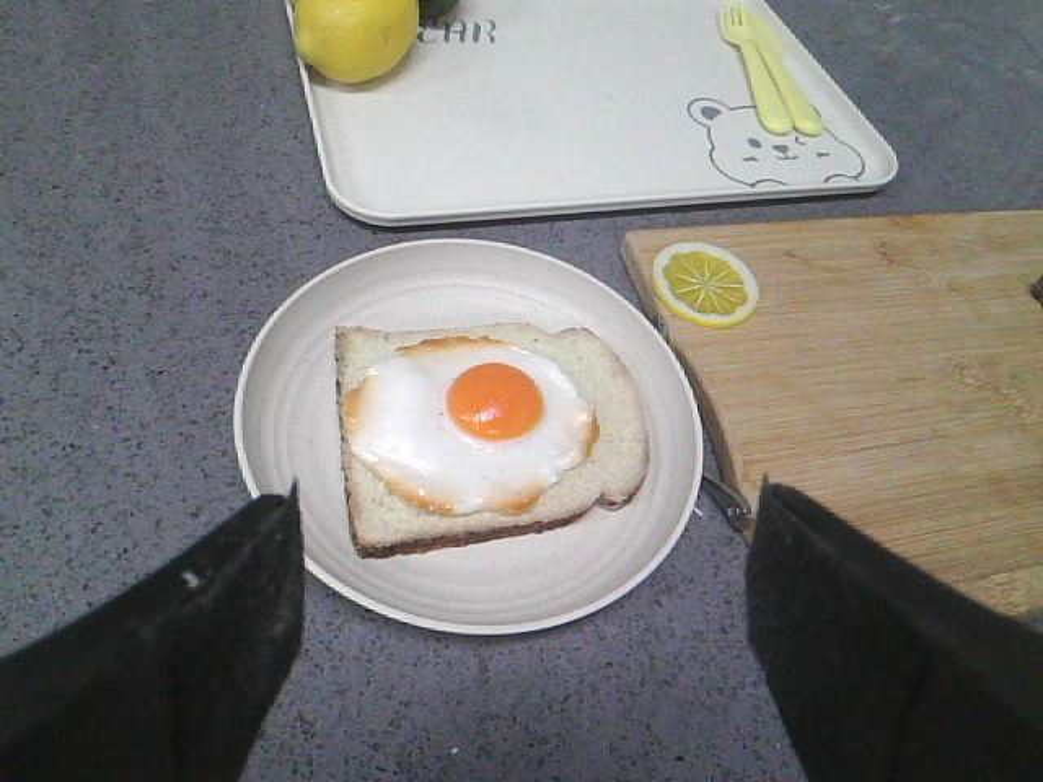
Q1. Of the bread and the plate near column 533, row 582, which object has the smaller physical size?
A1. bread

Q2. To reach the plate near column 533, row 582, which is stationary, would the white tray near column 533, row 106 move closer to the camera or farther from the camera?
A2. closer

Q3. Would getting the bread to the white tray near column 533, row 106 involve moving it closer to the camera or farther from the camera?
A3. farther

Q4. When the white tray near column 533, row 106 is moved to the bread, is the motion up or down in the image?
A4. down

